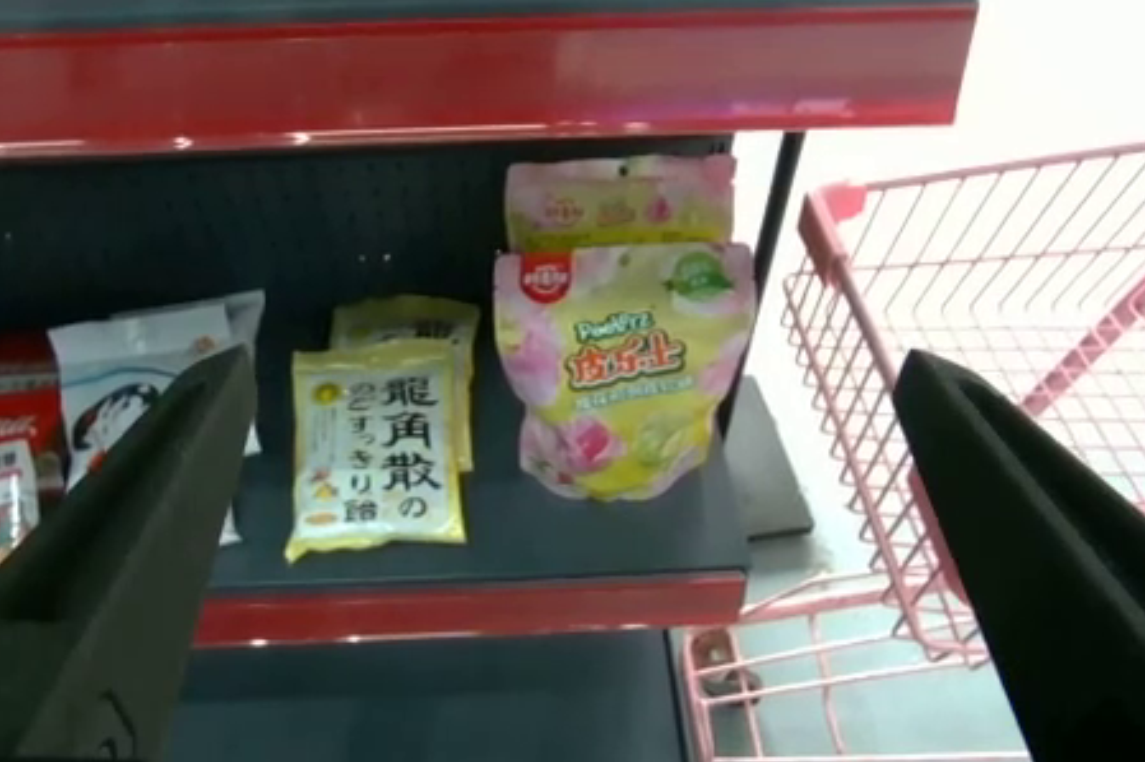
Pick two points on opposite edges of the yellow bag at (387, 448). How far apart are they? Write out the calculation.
Physical size ≈ 12.0 cm
Endpoints: (297, 453), (452, 446)
Apparent size = √((452 - 297)² + (453 - 446)²) = 155 px
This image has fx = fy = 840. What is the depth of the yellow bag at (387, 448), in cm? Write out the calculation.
Depth = focal length × physical size / apparent size = 840 × 12.0 / 155 = 65.0 cm
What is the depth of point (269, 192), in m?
0.688
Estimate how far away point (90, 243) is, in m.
0.718
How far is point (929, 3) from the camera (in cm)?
26.9
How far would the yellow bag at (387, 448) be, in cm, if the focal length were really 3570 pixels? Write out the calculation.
Depth = focal length × physical size / apparent size = 3570 × 12.0 / 155 = 276.4 cm
